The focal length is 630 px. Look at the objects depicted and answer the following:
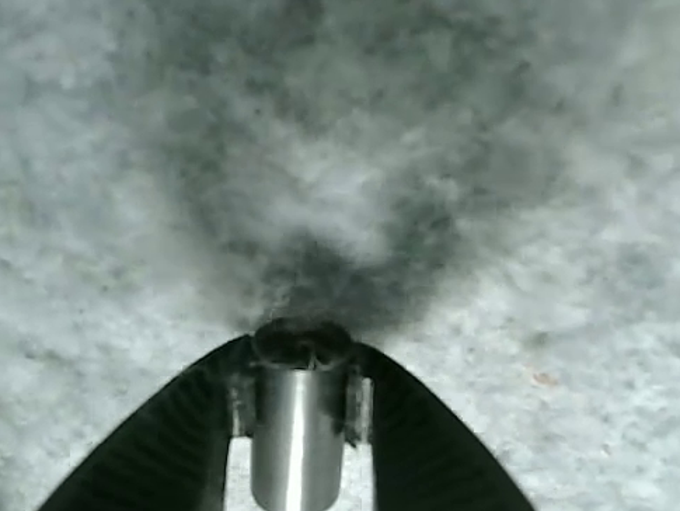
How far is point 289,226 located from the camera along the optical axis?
0.118 metres

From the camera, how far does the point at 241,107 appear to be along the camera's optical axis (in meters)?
0.106

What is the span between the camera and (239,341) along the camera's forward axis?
122 mm

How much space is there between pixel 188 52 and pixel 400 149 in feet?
0.126

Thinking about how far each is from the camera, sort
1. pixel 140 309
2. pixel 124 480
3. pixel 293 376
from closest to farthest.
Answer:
pixel 124 480
pixel 293 376
pixel 140 309

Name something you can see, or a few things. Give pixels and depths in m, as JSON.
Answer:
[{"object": "silver sleeve", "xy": [296, 447], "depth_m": 0.114}]

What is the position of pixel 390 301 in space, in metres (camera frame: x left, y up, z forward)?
(-0.010, -0.009, 0.123)

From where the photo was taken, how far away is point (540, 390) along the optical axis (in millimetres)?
128

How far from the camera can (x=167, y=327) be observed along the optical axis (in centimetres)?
13.7

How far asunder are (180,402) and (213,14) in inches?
2.46

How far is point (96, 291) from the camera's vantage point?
0.441 ft

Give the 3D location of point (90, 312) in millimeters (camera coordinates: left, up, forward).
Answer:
(55, -12, 138)

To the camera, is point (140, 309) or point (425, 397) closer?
point (425, 397)

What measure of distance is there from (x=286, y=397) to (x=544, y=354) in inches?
2.00

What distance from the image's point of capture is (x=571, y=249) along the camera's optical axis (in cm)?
11.1

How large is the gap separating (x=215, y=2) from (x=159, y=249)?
50 mm

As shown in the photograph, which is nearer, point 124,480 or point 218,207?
point 124,480

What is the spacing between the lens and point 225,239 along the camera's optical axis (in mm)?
122
